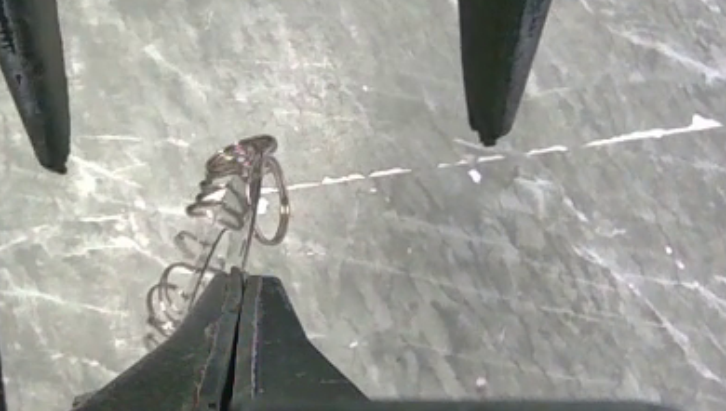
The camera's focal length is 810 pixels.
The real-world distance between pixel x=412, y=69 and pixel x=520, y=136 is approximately 7.2 centimeters.
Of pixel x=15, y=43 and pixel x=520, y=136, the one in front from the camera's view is pixel x=15, y=43.
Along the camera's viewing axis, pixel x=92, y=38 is 40.2 centimeters out.
